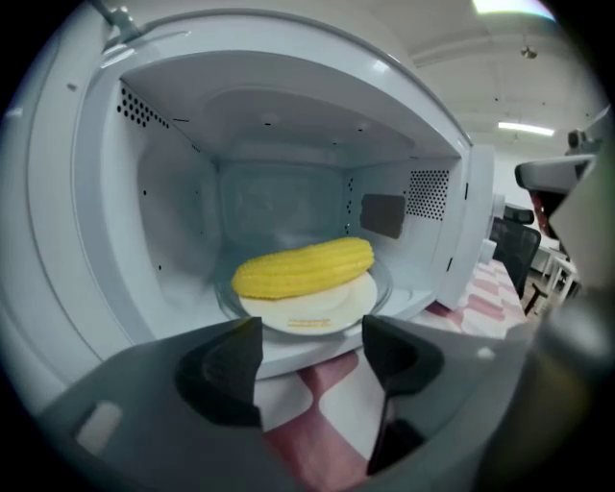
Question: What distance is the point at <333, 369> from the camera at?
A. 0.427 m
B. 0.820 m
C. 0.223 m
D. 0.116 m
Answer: D

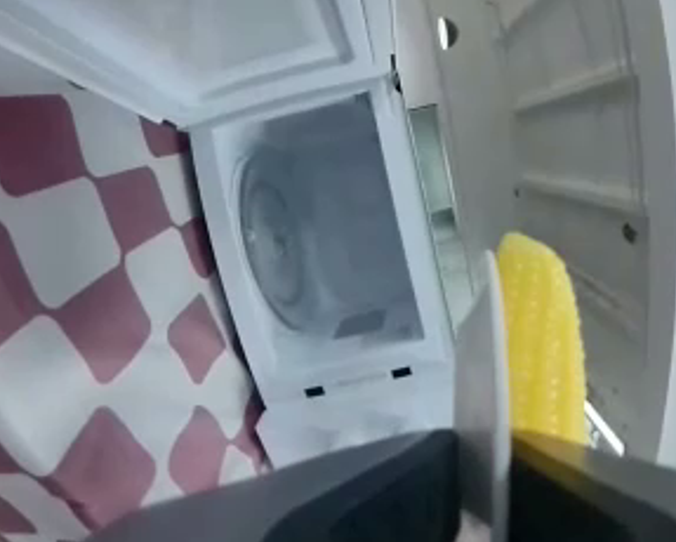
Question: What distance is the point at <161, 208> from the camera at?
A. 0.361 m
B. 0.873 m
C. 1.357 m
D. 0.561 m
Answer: A

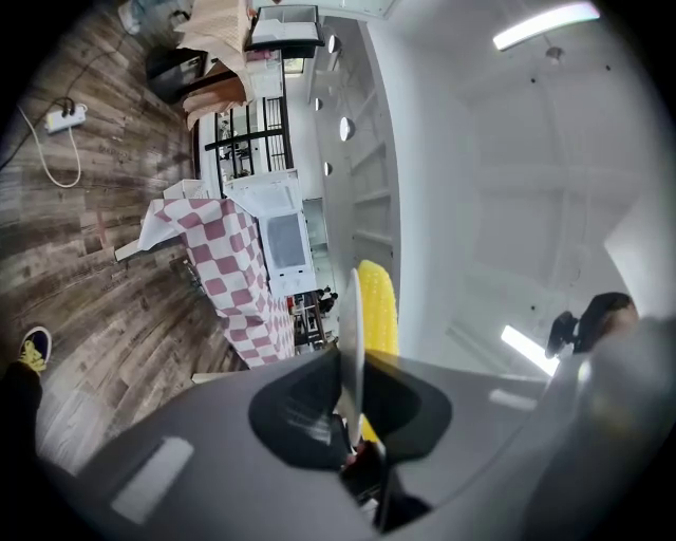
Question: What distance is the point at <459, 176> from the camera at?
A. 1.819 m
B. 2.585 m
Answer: A

